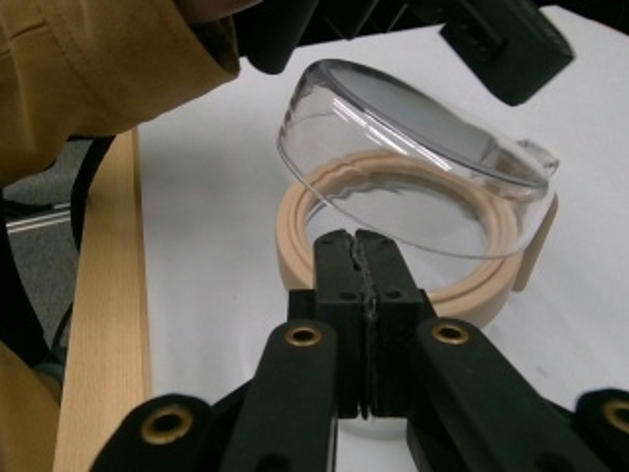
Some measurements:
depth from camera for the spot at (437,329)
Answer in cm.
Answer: 7 cm, roughly.
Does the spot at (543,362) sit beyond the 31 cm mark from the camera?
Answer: no
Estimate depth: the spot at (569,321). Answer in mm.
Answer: Approximately 212 mm.
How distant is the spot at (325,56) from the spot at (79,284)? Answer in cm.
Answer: About 32 cm apart.
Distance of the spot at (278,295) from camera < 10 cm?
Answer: no
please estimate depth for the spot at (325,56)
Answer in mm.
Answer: About 435 mm.
